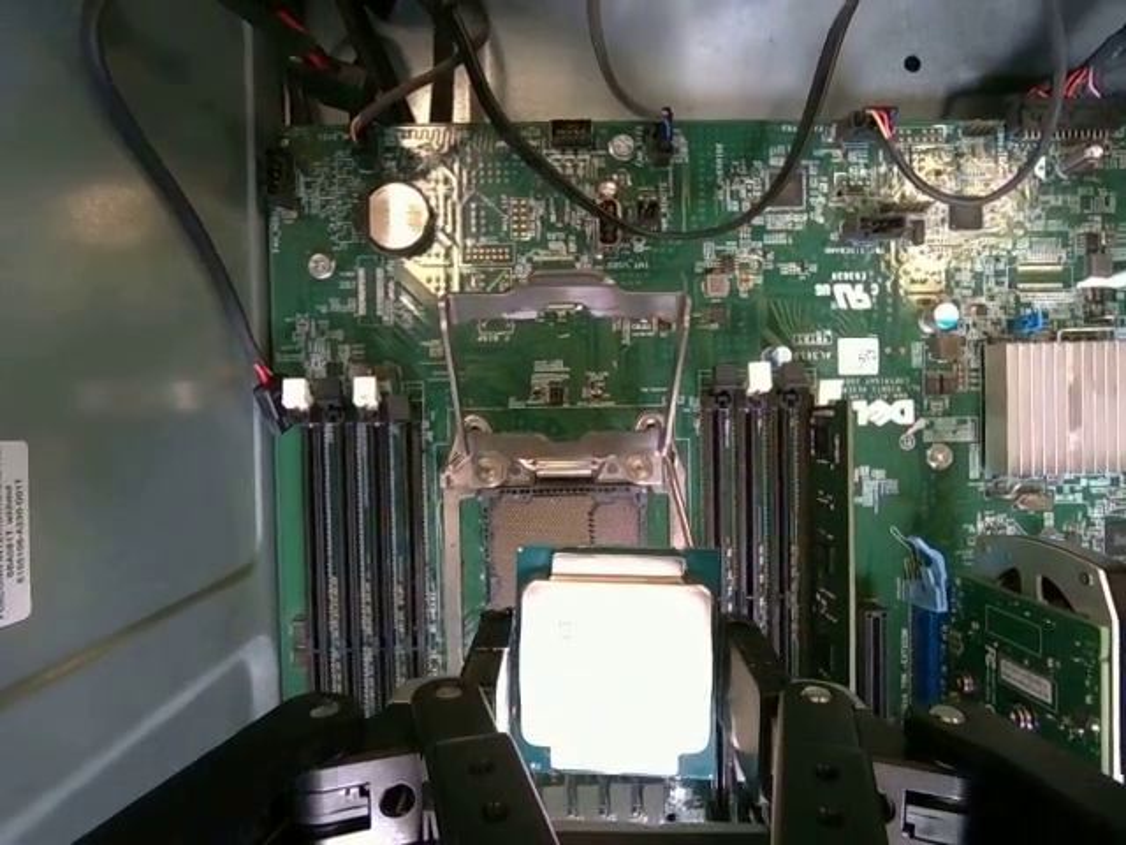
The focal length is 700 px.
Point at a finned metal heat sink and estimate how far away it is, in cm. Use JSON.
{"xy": [1054, 404], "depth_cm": 21.0}
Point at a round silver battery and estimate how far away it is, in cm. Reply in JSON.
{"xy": [396, 215], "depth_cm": 21.1}
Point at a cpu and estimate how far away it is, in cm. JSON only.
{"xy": [618, 696], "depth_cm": 13.9}
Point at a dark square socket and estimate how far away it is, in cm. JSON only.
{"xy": [558, 525], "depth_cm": 21.5}
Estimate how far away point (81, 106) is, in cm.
13.1
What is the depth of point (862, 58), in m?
0.23
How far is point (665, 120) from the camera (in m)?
0.20
